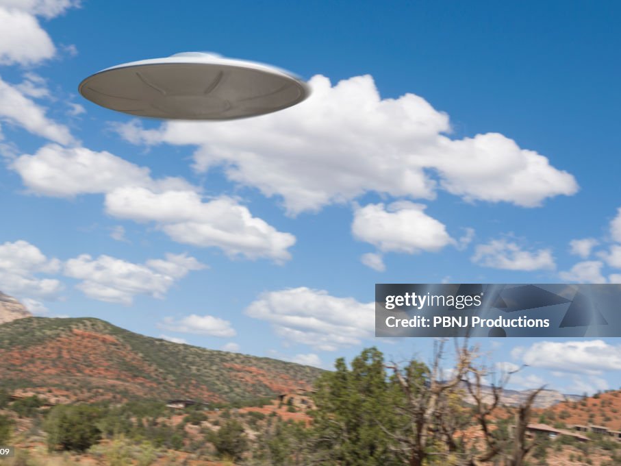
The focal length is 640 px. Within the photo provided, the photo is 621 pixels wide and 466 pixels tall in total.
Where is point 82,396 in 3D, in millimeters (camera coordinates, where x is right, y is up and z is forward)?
(-22505, -16112, 63119)

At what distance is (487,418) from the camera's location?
47.9 m

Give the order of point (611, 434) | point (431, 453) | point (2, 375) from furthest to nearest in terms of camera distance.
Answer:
1. point (2, 375)
2. point (611, 434)
3. point (431, 453)

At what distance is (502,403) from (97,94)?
10426 mm

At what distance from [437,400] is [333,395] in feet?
29.4

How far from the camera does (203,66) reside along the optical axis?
33.5 feet

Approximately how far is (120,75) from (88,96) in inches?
64.7

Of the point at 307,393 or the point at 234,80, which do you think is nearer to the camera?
the point at 234,80

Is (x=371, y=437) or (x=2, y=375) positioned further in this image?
(x=2, y=375)

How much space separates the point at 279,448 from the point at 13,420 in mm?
19331

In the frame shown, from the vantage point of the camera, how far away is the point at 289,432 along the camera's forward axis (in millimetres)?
27230

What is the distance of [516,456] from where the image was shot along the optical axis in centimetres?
1126

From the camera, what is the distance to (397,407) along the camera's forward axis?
2283 centimetres

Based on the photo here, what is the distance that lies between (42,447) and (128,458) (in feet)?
15.6

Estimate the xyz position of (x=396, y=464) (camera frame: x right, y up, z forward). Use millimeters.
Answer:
(2885, -7728, 21456)

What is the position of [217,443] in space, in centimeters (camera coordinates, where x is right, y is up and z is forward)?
(-521, -1173, 3581)

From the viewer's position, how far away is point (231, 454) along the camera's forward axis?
35476mm

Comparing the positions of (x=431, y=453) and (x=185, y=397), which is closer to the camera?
(x=431, y=453)

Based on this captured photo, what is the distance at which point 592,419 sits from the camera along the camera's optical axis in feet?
197

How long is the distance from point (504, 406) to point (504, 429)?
90.3ft

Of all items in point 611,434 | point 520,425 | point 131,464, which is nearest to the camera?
point 520,425

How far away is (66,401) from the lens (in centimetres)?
5834

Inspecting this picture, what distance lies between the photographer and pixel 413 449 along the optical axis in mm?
16516
